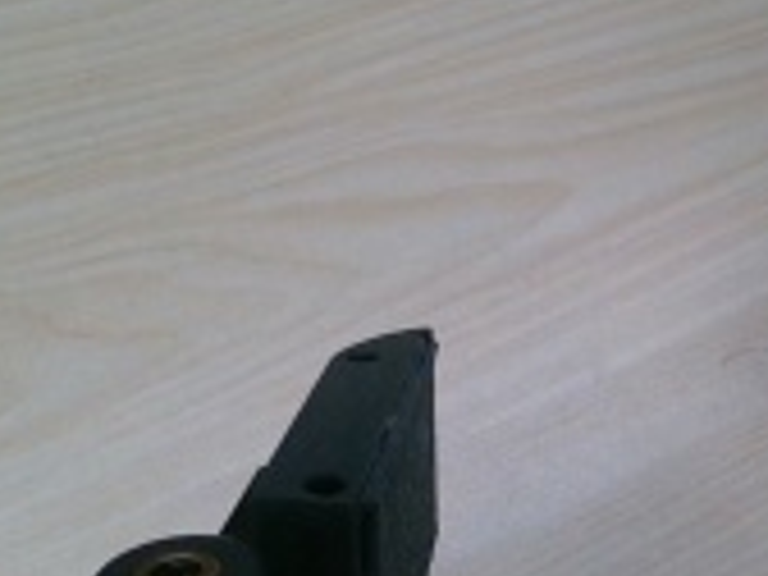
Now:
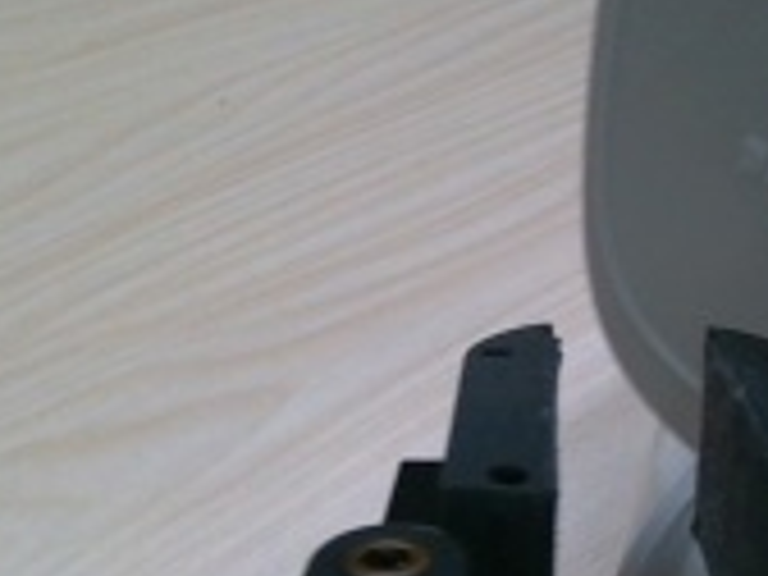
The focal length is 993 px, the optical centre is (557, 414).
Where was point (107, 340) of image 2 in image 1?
[374, 113]
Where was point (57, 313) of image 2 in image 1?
[320, 78]
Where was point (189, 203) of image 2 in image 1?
out of view
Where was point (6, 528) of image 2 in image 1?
[277, 284]
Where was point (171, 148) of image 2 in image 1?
out of view
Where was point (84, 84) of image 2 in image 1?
out of view
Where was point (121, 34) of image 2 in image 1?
out of view
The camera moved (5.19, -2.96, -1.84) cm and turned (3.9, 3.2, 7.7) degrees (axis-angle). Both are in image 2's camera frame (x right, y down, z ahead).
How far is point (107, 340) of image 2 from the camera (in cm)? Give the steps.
In image 1: (374, 113)
Lens distortion: small
Without the rotation = (374, 113) rotated by (-3.9, -3.2, -7.7) degrees = (286, 212)
Parallax in x = 286 − 107 = 179 px
Pixels from centre = 286 − 557 = -271 px
Depth = (focal length × move right − pixels from centre × move ahead) / parallax = (993 × 5.19 − (-271) × (-1.84)) / 179 = (5153.67 − 498.64) / 179 = 4655.03 / 179 = 26.0 cm
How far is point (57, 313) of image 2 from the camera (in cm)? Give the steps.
In image 1: (320, 78)
Lens distortion: small
Without the rotation = (320, 78) rotated by (-3.9, -3.2, -7.7) degrees = (227, 185)
Parallax in x = 227 − 57 = 170 px
Pixels from centre = 227 − 557 = -330 px
Depth = (focal length × move right − pixels from centre × move ahead) / parallax = (993 × 5.19 − (-330) × (-1.84)) / 170 = (5153.67 − 607.2) / 170 = 4546.47 / 170 = 26.7 cm
